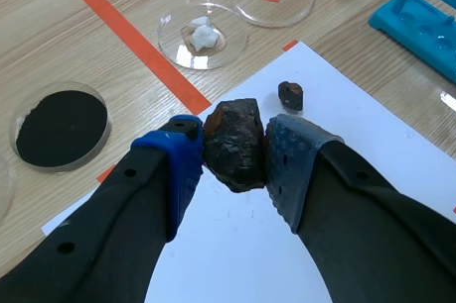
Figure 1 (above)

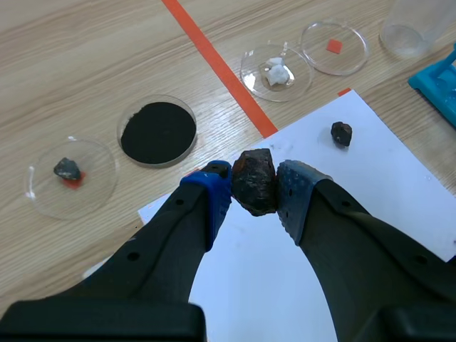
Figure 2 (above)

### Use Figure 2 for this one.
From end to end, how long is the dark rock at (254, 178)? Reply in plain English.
It's 34 mm long.

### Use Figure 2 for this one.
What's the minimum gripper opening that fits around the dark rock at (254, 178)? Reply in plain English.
My estimate is 22 mm.

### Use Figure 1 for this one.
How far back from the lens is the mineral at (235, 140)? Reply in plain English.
Depth: 139 mm.

